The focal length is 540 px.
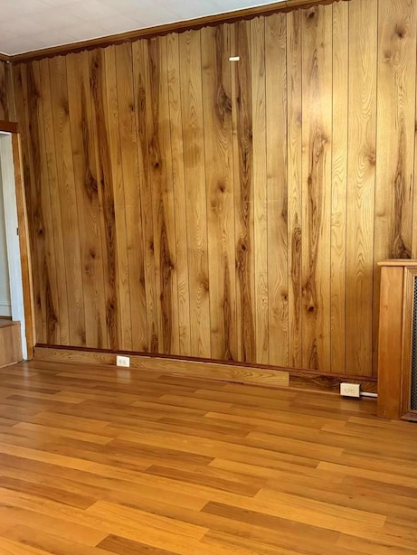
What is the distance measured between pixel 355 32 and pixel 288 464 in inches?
104

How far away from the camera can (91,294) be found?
182 inches

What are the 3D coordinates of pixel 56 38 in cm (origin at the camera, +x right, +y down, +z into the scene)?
(-116, -182, 423)

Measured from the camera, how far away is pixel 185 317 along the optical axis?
4.23 meters

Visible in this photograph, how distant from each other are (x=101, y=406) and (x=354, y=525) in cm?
198

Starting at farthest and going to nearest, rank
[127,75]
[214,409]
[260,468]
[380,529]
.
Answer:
1. [127,75]
2. [214,409]
3. [260,468]
4. [380,529]

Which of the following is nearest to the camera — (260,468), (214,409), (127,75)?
(260,468)

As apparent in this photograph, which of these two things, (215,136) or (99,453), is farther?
(215,136)

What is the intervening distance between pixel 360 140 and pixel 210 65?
122 cm

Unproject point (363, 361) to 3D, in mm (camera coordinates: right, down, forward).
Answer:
(1040, 563, 3601)

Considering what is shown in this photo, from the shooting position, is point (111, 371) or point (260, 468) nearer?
point (260, 468)

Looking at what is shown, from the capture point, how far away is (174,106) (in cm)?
408

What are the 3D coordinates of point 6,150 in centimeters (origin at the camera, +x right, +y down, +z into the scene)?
(-175, -110, 482)

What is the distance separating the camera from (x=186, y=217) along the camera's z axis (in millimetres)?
4125

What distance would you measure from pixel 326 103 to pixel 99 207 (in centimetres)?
199

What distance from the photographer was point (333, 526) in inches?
83.4

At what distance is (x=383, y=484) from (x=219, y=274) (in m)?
2.02

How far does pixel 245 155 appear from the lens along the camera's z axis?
3854 millimetres

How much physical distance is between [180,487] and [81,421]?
110cm

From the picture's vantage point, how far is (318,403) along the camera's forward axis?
3530 mm

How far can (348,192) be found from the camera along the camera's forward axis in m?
3.55

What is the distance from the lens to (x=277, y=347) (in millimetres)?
3892

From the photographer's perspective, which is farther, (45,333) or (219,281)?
(45,333)
